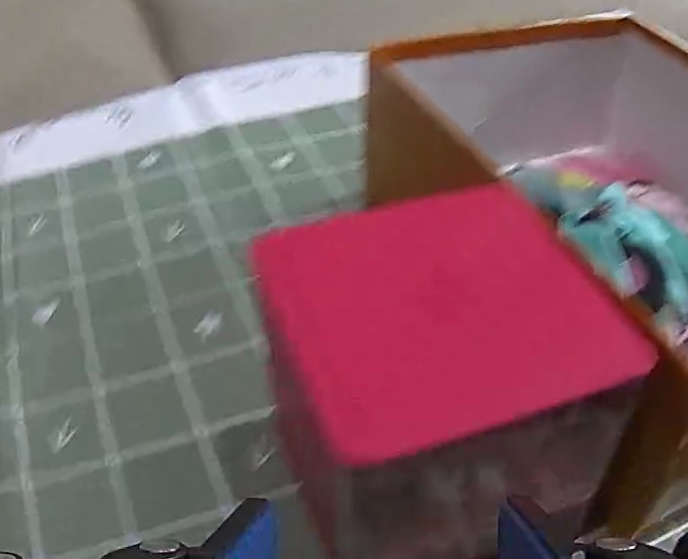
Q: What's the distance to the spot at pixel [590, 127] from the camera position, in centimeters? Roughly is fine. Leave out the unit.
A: 54
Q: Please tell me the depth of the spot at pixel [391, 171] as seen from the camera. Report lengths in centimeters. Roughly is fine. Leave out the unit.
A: 44
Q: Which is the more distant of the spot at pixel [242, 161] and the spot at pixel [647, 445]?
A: spot at pixel [242, 161]
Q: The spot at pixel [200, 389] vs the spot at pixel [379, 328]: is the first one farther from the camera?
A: Yes.
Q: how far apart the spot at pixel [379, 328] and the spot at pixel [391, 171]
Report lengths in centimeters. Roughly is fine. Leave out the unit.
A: 20
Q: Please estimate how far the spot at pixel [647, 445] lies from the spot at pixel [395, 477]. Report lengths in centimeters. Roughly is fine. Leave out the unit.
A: 11
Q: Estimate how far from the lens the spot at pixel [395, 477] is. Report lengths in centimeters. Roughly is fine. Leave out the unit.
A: 23
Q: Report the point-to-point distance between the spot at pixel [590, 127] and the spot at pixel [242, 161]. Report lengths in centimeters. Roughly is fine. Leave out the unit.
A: 26
